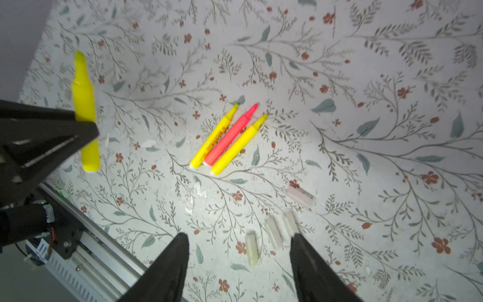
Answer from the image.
Gripper's trailing side when heading for the red-pink pen seen at (212, 156), camera view: right or left?
A. left B. right
-> B
If the frame were rotated by one half-turn, where would the yellow pen seen at (83, 89) sit relative to the red-pink pen seen at (212, 156), right or left?
A. right B. left
-> A
If a sonar at the camera pinged, whose echo would come back last, the yellow pen seen at (83, 89) or the red-pink pen seen at (212, 156)?
A. the yellow pen B. the red-pink pen
-> B
